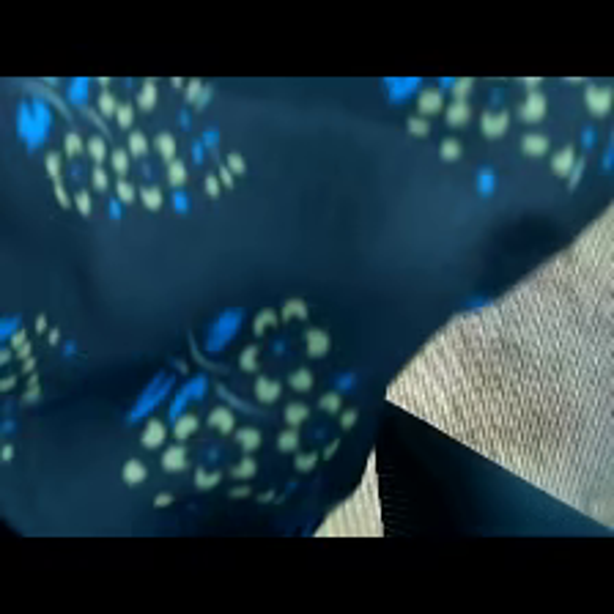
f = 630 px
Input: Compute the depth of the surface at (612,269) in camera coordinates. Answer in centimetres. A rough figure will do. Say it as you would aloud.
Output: Fourteen centimetres
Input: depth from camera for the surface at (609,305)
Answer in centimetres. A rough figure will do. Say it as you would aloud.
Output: Fourteen centimetres
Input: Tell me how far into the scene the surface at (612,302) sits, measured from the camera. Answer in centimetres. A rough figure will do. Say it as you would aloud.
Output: Fourteen centimetres
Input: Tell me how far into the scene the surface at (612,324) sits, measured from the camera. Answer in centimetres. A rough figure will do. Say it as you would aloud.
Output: Fourteen centimetres
